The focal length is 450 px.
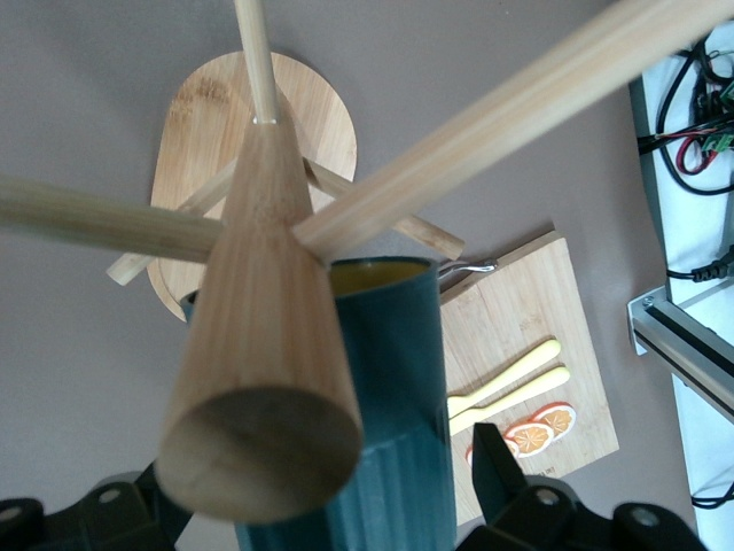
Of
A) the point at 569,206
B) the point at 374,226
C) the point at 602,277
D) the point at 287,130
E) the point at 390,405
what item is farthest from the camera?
the point at 602,277

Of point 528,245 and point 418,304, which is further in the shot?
point 528,245

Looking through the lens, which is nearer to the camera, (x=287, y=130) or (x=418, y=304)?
(x=418, y=304)

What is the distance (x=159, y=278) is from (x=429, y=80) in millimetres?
246

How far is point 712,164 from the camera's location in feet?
1.306

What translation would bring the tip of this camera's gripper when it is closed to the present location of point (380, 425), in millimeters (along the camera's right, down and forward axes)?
(13, -28, -60)

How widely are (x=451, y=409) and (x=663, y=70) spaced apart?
1.131ft

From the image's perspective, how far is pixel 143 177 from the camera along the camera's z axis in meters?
0.307

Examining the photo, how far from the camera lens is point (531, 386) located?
0.451 metres

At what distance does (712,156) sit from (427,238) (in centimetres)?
35.1

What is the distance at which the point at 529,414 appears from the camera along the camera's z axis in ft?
1.562

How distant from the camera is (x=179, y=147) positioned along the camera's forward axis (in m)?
0.293

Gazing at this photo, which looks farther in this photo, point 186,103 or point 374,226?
point 186,103

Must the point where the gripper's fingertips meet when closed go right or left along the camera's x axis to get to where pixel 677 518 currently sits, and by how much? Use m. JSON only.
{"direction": "right", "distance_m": 0.078}

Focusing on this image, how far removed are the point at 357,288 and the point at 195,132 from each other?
21.5cm

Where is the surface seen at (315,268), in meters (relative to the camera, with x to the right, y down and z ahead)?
(-0.009, -0.002, 0.075)

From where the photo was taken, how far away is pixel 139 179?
0.307m

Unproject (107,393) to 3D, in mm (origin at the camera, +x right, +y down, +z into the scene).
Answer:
(-229, 98, 383)

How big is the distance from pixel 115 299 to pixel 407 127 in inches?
10.23

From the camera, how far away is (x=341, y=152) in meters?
0.315

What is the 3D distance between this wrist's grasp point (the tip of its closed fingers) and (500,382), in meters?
0.309

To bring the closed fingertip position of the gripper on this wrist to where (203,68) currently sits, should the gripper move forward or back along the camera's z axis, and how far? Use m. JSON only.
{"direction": "forward", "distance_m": 0.110}

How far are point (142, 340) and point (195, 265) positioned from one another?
0.088 m

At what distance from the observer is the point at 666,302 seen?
44.5cm

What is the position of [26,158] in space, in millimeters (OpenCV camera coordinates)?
(-224, -79, 288)

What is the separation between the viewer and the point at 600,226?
39.9cm

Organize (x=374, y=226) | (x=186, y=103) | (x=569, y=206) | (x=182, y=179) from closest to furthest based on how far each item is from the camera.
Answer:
(x=374, y=226) → (x=186, y=103) → (x=182, y=179) → (x=569, y=206)
